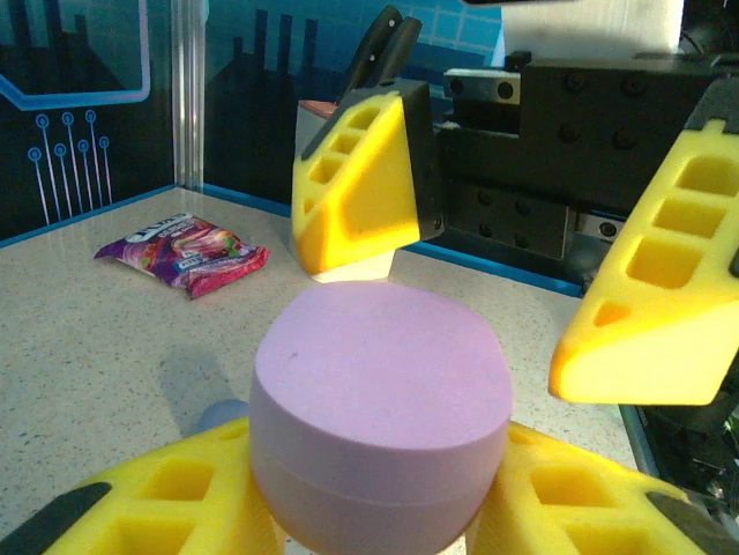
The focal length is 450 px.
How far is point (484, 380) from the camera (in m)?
0.068
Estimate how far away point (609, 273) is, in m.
0.087
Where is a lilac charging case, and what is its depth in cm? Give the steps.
Location: (381, 404)
Opposite edges: (251, 418), (508, 418)
Span in pixels = 508 - 251 = 257 px
Physical span ≈ 3.7 cm
Distance from the camera = focal length × physical span / span in pixels = 450 × 3.7 / 257 = 6.5 cm
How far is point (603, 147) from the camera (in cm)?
13.5
